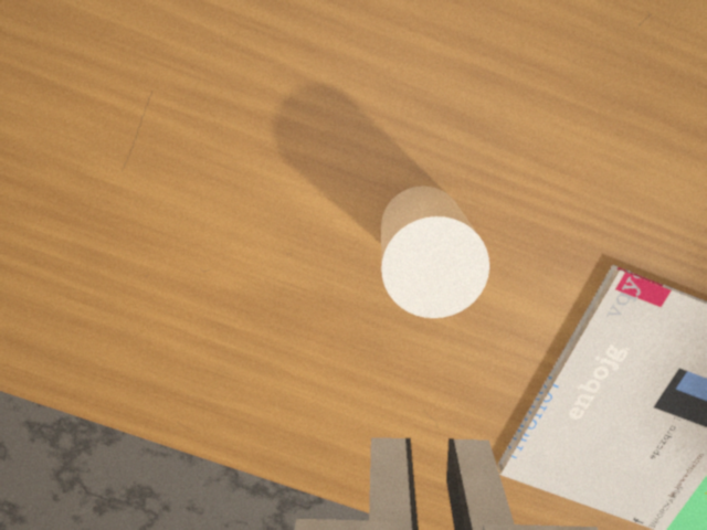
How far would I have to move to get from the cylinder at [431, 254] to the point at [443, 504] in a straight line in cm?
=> Measured in 3D, the distance from the cylinder at [431, 254] to the point at [443, 504] is 19.5 cm.
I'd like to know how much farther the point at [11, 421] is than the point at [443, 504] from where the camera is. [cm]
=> Relative to the camera, the point at [11, 421] is deeper than the point at [443, 504] by 83.9 cm.
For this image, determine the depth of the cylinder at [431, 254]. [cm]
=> The estimated depth of the cylinder at [431, 254] from the camera is 20.4 cm.
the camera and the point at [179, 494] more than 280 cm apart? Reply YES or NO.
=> NO
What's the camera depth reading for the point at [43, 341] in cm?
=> The point at [43, 341] appears at a camera distance of 30.2 cm.
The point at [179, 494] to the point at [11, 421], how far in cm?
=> distance from the point at [179, 494] to the point at [11, 421] is roughly 40.1 cm
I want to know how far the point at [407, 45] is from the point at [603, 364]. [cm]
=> Going straight from the point at [407, 45] to the point at [603, 364] covers 19.2 cm.
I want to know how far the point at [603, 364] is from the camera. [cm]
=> The distance between the lens and the point at [603, 364] is 28.0 cm.
